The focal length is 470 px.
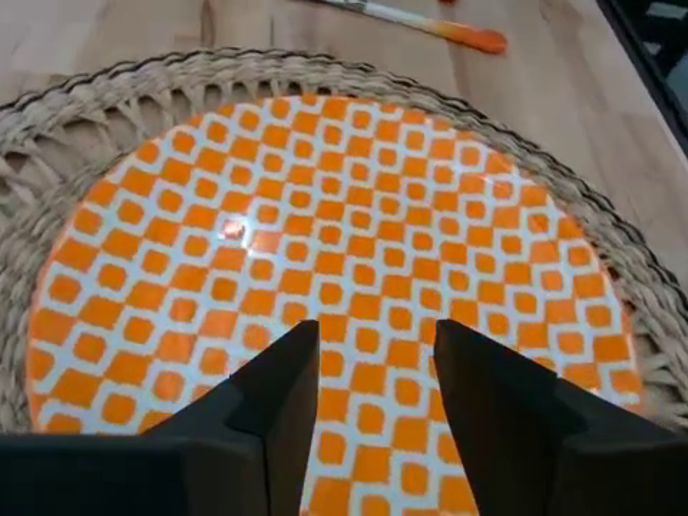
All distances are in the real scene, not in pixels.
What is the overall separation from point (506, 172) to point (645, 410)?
0.12m

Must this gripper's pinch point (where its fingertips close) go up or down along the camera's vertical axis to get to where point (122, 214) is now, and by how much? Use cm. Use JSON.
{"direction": "up", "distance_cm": 3.7}

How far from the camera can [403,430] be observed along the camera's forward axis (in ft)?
0.52

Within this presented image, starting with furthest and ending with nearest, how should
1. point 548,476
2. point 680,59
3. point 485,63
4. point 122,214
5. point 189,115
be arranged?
point 680,59 > point 485,63 > point 189,115 > point 122,214 > point 548,476

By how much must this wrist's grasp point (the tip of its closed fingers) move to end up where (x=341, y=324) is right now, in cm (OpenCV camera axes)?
(-0.9, 0.5, 6.8)

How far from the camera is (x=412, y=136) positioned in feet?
0.75

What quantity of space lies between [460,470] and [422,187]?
4.93 inches

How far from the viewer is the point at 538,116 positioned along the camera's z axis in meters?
0.29

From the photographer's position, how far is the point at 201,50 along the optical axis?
27.2 cm

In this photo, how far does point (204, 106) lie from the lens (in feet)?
0.82

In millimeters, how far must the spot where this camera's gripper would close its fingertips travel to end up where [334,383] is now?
61

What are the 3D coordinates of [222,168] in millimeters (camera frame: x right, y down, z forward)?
(-54, -40, 206)

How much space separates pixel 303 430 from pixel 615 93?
1.106 ft

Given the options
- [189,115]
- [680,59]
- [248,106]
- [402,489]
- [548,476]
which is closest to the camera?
[548,476]

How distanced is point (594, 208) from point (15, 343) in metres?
0.27

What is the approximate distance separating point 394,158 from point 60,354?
16.2 cm

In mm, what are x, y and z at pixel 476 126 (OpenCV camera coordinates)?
(76, -75, 268)

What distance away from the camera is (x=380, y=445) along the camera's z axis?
155mm

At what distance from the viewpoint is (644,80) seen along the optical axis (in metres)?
0.34

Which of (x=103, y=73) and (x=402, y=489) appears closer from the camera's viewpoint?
(x=402, y=489)

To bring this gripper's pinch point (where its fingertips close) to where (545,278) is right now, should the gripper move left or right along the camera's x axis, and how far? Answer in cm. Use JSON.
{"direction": "right", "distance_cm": 7.8}

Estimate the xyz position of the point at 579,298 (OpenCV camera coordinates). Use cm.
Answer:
(9.7, 1.7, 19.2)

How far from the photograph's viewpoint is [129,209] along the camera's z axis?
0.18 m

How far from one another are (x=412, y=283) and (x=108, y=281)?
0.12 metres

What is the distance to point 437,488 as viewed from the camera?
15.1 cm

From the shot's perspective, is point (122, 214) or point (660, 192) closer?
point (122, 214)
